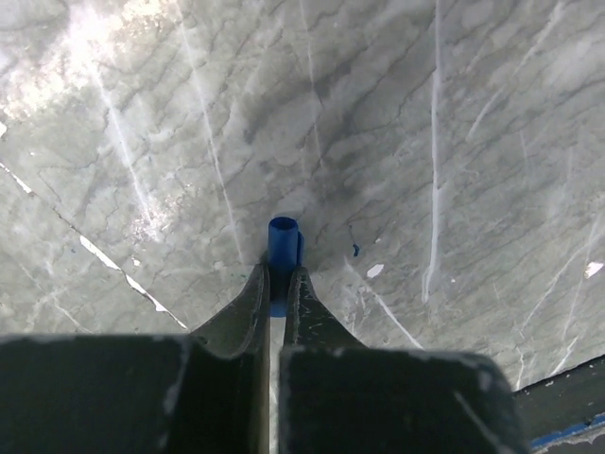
### For the spot at pixel (532, 403) and the spot at pixel (557, 330), whose distance to the camera is larger?
spot at pixel (532, 403)

### Seen from the camera, which is farther off, the spot at pixel (328, 17) or the spot at pixel (551, 238)?
spot at pixel (551, 238)

### how far is the spot at pixel (532, 403) from the spot at pixel (55, 114) in real life
Give it in cm. Roughly is fine.
28

### Tell me how far into the scene the spot at pixel (55, 114) sits, measured from the camera. Give it in cm. Roughly is fine.
11

### How far from the camera would you say the spot at pixel (601, 283) is in cm? Roughly is fine.
18

### What is the depth value of the spot at pixel (328, 211) in cm? Roughly is fine.
14

### Let me check the distance from the spot at pixel (551, 238) to the spot at pixel (328, 211). Give it in cm. Roughly is fine.
10

### The spot at pixel (557, 330) from the spot at pixel (601, 283), distance in cm? Roughly is fine.
3

